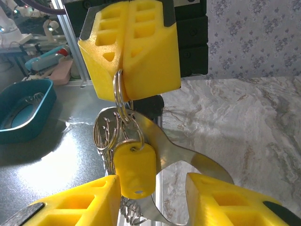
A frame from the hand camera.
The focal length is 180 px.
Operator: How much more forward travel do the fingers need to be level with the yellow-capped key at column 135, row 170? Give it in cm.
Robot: 0.9cm
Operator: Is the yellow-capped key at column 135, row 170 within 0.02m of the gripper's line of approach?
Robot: Yes
